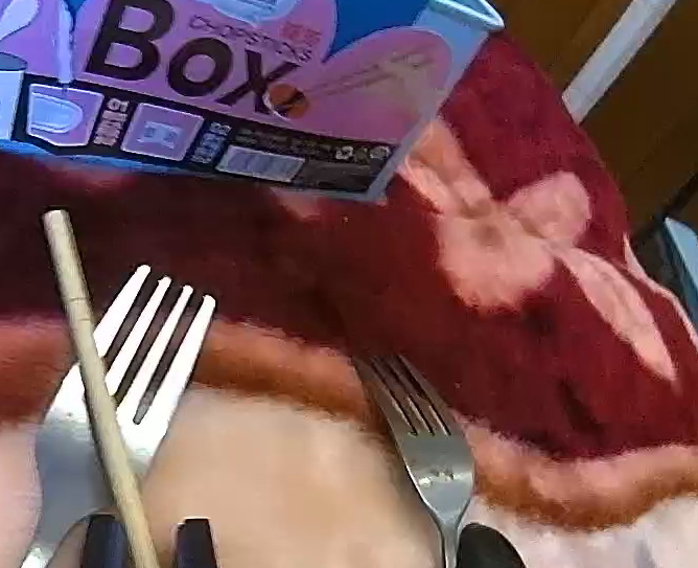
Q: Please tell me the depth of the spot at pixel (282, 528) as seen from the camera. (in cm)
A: Its depth is about 13.1 cm.
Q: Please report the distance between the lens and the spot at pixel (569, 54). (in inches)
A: Roughly 56.1 in.
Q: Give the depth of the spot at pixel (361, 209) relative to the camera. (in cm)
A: That's 21.5 cm.
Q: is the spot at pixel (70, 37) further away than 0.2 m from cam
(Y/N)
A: N
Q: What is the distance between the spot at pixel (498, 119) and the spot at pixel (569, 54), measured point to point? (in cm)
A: My estimate is 127.6 cm.
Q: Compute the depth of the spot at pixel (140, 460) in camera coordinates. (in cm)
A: Its depth is about 12.2 cm.
